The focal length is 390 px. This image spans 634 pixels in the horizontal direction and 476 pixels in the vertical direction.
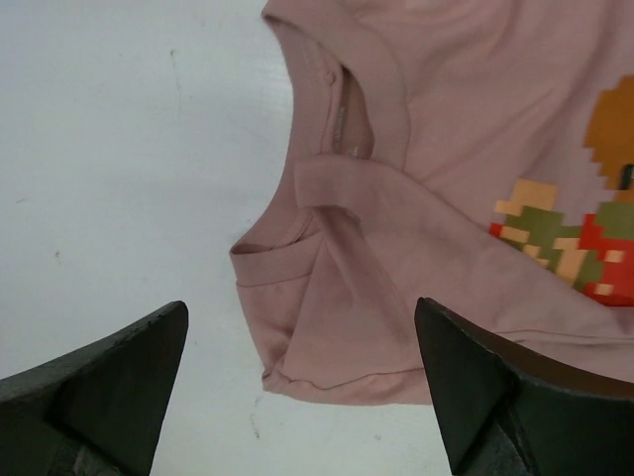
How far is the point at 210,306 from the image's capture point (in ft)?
0.932

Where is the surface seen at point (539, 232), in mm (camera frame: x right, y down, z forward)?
(121, -5, 215)

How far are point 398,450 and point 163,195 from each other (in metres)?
0.249

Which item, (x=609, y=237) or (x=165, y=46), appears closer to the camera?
(x=609, y=237)

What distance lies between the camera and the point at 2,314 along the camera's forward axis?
1.102 feet

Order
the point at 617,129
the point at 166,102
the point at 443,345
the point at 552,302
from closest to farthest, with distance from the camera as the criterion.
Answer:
1. the point at 443,345
2. the point at 617,129
3. the point at 552,302
4. the point at 166,102

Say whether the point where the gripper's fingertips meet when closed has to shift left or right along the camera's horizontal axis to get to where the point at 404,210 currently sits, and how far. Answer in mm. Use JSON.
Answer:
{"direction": "right", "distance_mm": 55}

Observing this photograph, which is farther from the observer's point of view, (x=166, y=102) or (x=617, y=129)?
(x=166, y=102)

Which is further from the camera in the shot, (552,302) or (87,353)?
(552,302)

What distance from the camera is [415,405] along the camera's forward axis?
0.267m

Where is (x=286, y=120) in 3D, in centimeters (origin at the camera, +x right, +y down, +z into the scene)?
(-2.2, -7.3, 23.4)

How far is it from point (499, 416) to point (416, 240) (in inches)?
5.85

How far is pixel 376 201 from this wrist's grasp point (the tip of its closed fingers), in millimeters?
99

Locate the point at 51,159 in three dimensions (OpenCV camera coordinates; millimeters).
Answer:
(-199, -60, 279)

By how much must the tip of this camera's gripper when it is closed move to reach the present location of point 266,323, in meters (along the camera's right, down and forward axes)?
(-0.032, 0.034, 0.124)

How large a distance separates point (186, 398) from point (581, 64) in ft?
1.143

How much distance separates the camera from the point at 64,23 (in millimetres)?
248

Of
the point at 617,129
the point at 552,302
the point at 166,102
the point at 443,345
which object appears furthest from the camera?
the point at 166,102

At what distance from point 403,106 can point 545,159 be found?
0.270 feet

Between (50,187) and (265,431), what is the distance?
250 millimetres

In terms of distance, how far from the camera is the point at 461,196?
22.1 centimetres

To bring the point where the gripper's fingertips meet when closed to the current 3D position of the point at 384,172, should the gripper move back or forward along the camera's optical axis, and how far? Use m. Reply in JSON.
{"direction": "forward", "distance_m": 0.076}

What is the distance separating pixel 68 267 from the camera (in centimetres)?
30.4

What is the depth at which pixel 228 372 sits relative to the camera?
297mm

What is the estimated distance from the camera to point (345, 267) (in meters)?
0.238

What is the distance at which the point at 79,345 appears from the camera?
325 mm

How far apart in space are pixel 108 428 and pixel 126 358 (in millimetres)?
17
